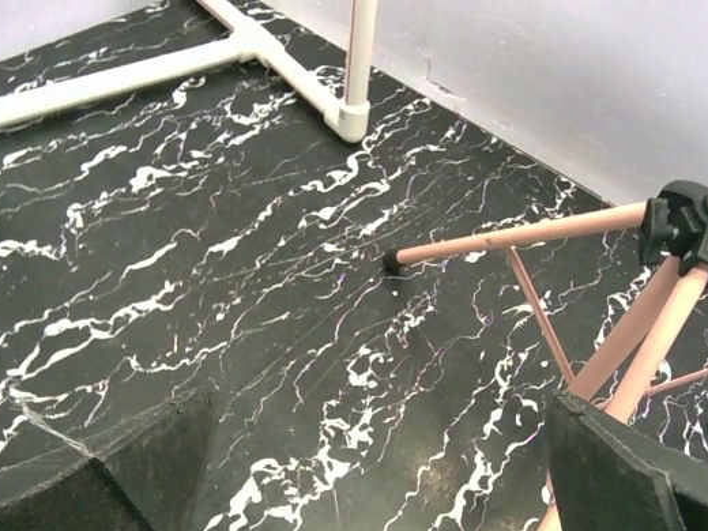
the pink pole at pixel (614,218) lateral displacement from the jaws:
right by 13.7 cm
approach-axis distance from the fingertips to the pink pole at pixel (614,218):
19.7 cm
side shift to align with the black clamp at pixel (686,230):
right by 15.6 cm
forward reach from the jaw tips to the black clamp at pixel (686,230):
15.1 cm
